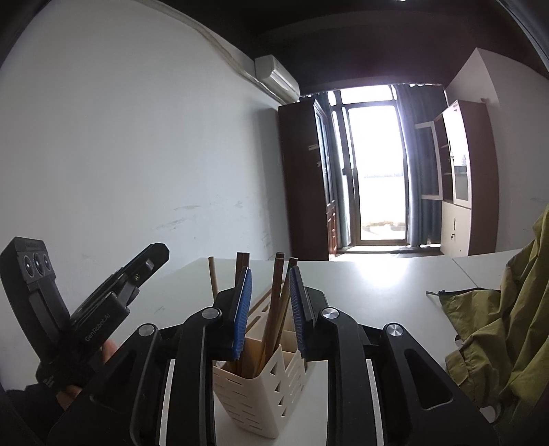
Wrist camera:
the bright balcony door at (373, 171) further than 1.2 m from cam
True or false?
True
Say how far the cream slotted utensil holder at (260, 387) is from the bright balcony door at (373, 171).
It comes to 3.26 m.
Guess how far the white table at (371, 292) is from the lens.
Around 0.54 m.
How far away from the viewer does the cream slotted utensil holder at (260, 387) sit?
I'd say 0.15 m.
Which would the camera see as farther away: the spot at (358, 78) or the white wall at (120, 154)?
The spot at (358, 78), by depth.
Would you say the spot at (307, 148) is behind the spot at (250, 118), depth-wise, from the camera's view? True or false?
True
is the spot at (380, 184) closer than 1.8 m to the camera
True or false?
False
